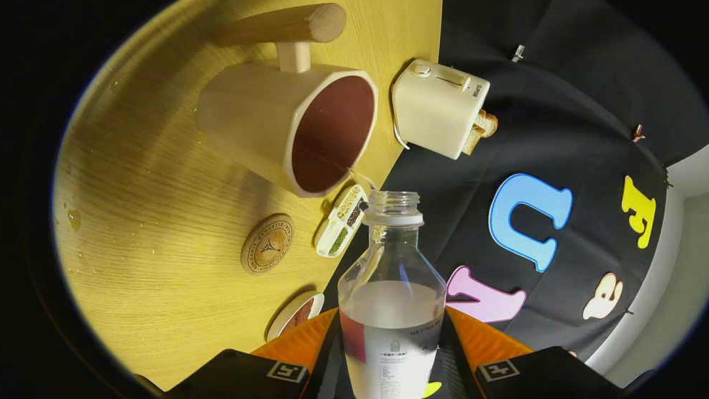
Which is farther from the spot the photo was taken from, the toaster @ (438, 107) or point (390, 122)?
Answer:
point (390, 122)
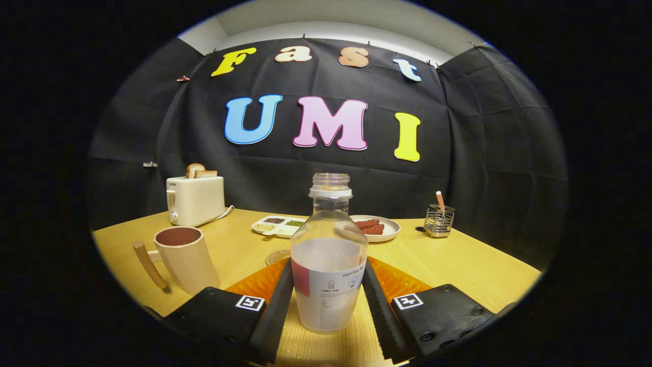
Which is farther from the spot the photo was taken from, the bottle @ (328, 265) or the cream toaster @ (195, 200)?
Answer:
cream toaster
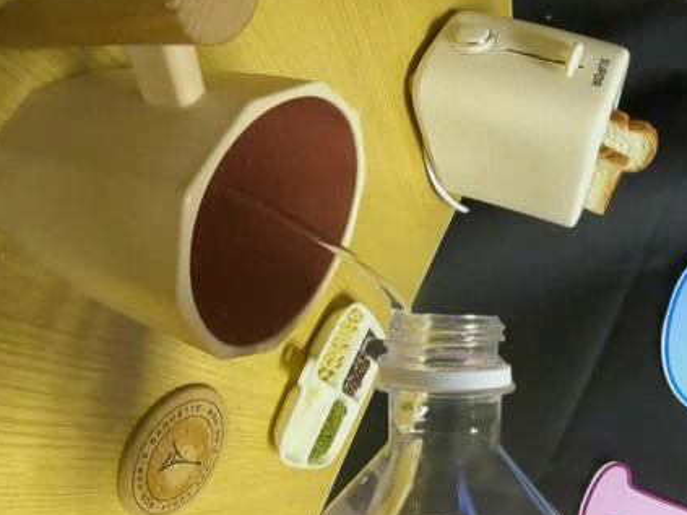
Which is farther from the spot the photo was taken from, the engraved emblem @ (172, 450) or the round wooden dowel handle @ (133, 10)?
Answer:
engraved emblem
